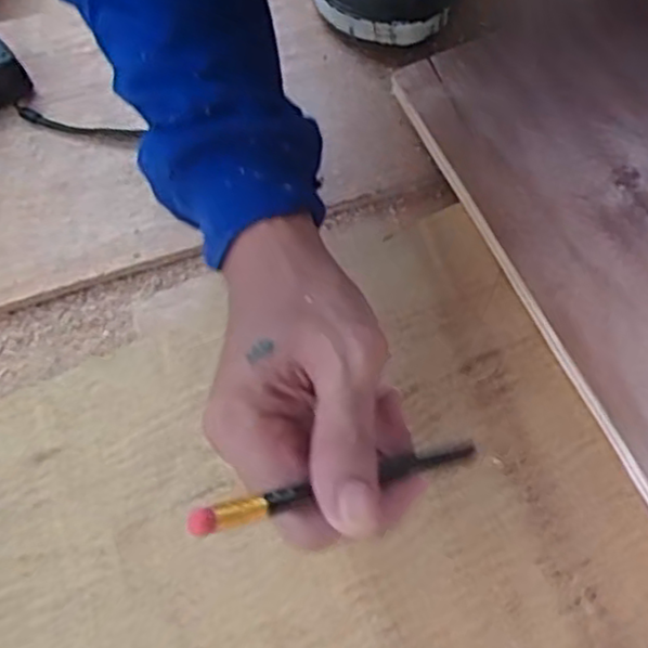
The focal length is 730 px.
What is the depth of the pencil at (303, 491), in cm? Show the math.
Edges: (187, 526), (475, 448)
True size across the line of sight ~ 11.6 cm
Apparent size = sqrt((475 - 187)**2 + (526 - 448)**2) = 298 px
Distance = focal length * true size / apparent size = 730 * 11.6 / 298 = 28.4 cm
